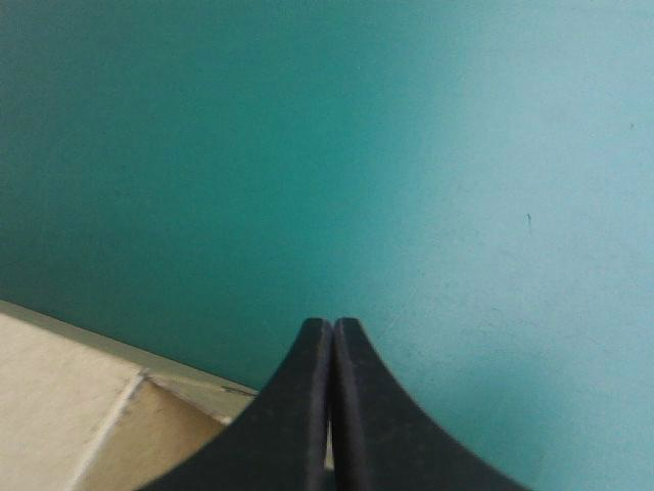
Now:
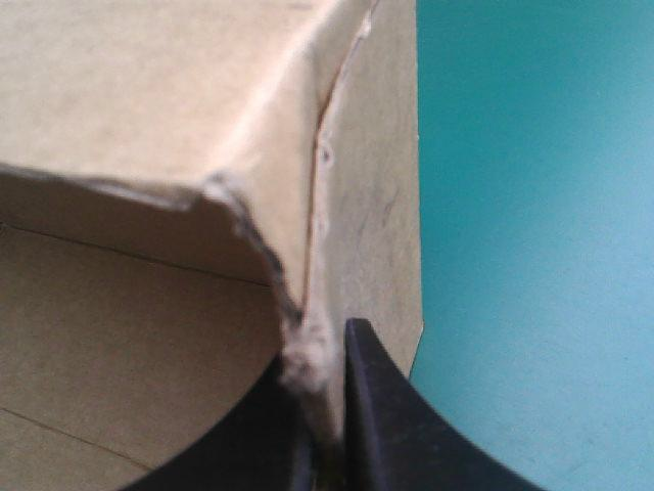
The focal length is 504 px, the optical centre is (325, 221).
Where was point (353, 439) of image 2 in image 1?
on the gripper
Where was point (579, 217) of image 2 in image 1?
[363, 186]
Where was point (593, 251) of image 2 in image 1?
[373, 208]
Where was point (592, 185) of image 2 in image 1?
[366, 159]
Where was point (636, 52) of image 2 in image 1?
[380, 36]
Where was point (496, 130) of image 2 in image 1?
[301, 130]
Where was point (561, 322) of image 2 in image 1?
[362, 263]
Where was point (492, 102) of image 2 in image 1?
[294, 107]
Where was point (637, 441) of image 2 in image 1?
[410, 321]
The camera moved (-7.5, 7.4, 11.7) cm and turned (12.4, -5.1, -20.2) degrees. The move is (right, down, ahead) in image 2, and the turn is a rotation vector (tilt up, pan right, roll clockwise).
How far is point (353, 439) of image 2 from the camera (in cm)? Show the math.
Match in image 1: it moves with the camera, so can't triangulate
Estimated depth: about 8.1 cm
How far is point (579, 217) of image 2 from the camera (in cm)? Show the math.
Match in image 1: (363, 186)
Lens distortion: small
With the camera's turn undone = (363, 186) rotated by (-12.4, 5.1, 20.2) degrees = (399, 317)
Shift in x = 399 - 579 = -180 px
Pixels from centre = 399 - 325 = 74 px
Depth = (focal length * move right - pixels from centre * move ahead) / shift = (504 * (-7.5) - 74 * 11.7) / (-180) = (-3780 - 865.8) / (-180) = -4645.8 / (-180) = 25.8 cm
